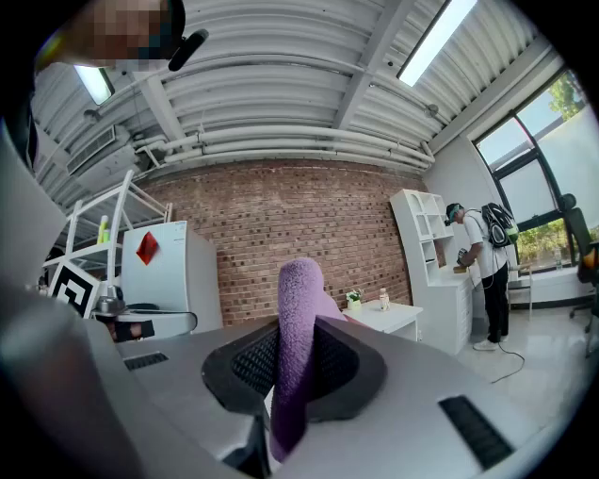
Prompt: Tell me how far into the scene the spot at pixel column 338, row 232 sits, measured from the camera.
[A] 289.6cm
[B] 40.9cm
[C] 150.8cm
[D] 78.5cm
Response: [C]

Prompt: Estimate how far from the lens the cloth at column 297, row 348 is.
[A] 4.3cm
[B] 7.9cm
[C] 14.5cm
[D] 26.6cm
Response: [B]

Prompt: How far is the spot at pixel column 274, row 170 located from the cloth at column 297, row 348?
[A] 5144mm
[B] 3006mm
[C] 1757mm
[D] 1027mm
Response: [C]

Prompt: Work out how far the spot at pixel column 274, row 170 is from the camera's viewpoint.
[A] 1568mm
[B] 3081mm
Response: [A]

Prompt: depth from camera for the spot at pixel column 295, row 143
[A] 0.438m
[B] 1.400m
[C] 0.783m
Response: [B]

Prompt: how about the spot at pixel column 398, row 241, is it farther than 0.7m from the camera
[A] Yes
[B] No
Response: [A]

